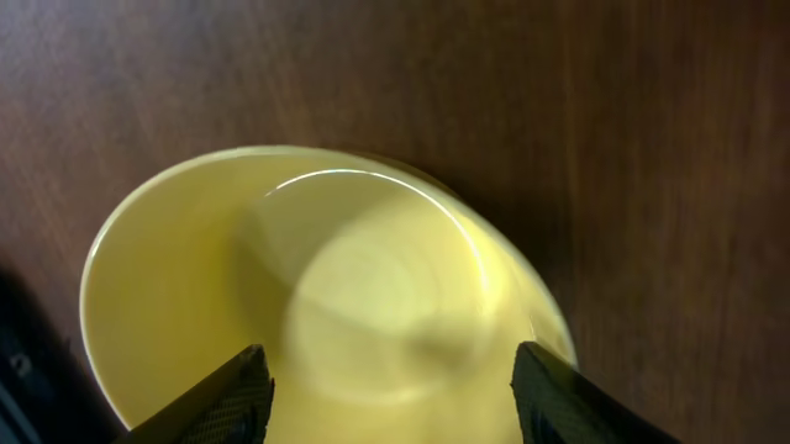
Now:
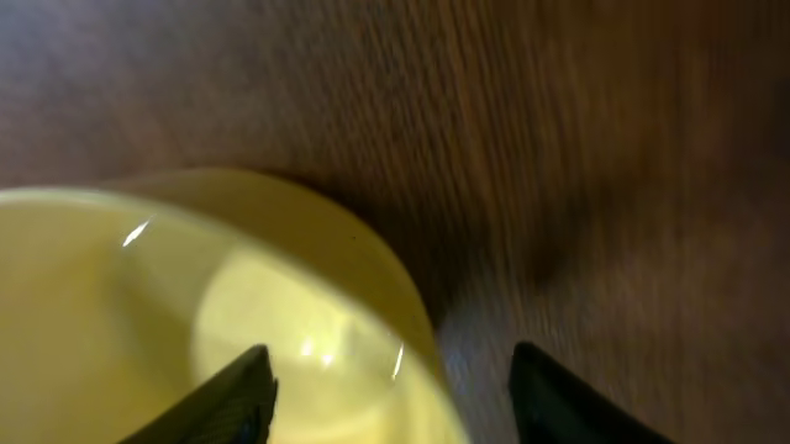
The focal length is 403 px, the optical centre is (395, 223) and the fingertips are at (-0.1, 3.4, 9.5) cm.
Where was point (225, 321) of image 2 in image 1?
[324, 287]
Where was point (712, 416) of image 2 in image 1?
[744, 410]
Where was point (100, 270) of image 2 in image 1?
[229, 230]
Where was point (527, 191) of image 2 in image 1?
[610, 195]
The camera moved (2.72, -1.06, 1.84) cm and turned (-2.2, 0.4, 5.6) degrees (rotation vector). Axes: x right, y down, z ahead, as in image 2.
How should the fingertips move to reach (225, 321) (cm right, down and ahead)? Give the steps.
Same point in image 1: (324, 287)
Lens distortion: small
Corrected for the turn = (324, 287) rotated by (2.2, -0.4, -5.6) degrees = (327, 278)
Shift in x = 327 − 225 = 102 px
Pixels from centre = 327 − 395 = -68 px
Depth = (focal length × move right − pixels from centre × move ahead) / shift = (403 × 2.72 − (-68) × 1.84) / 102 = (1096.16 − (-125.12)) / 102 = 1221.28 / 102 = 12.0 cm
Right of the camera = (x − centre x) × depth / focal length = (225 − 395) × 12.0 / 403 = -5.1 cm
Down from the camera = (y − centre y) × depth / focal length = (321 − 223) × 12.0 / 403 = 2.9 cm
From the fingertips = (right, down, depth) − fingertips = (-5.1, 2.9, 12.0) − (-0.1, 3.4, 9.5) = (-5.0, -0.5, 2.5) cm
Between the fingers? no
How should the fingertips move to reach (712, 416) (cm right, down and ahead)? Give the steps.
Same point in image 1: (744, 410)
Lens distortion: small
Corrected for the turn = (744, 410) rotated by (2.2, -0.4, -5.6) degrees = (749, 357)
Shift in y = 357 − 416 = -59 px
Pixels from centre = 357 − 223 = 134 px
Depth = (focal length × move down − pixels from centre × move ahead) / shift = (403 × (-1.06) − 134 × 1.84) / (-59) = (-427.18 − 246.56) / (-59) = -673.74 / (-59) = 11.4 cm
Right of the camera ≈ 9.1 cm
Down from the camera ≈ 5.6 cm
From the fingertips = (right, down, depth) − fingertips = (9.1, 5.6, 11.4) − (-0.1, 3.4, 9.5) = (9.2, 2.2, 1.9) cm
Between the fingers? no
